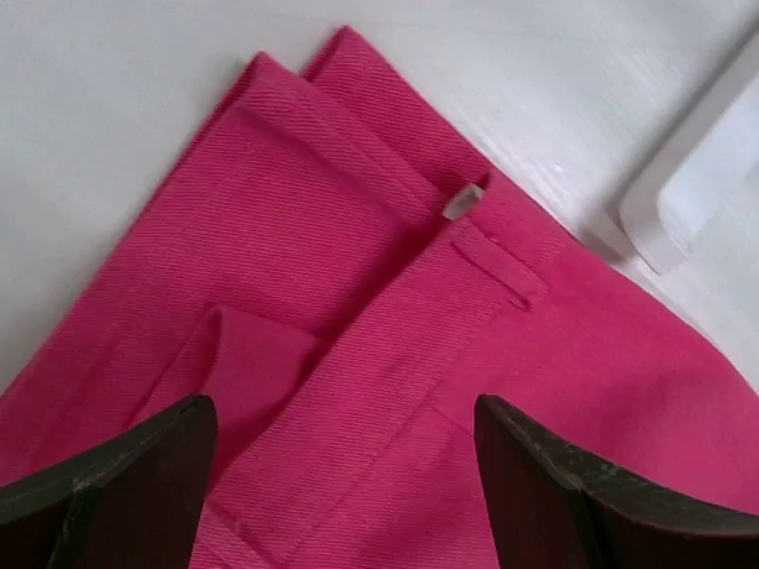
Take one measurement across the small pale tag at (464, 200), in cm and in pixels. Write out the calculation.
Real span ≈ 1.7 cm
Endpoints: (447, 218), (479, 186)
Apparent span = sqrt((479 - 447)^2 + (218 - 186)^2) = 45 px
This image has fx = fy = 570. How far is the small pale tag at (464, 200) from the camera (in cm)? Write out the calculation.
Distance = focal length * real span / apparent span = 570 * 1.7 / 45 = 21.5 cm
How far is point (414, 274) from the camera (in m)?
0.214
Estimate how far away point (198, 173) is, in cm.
20.3
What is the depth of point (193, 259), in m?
0.210
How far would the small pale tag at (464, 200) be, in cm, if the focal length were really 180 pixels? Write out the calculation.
Distance = focal length * real span / apparent span = 180 * 1.7 / 45 = 6.8 cm
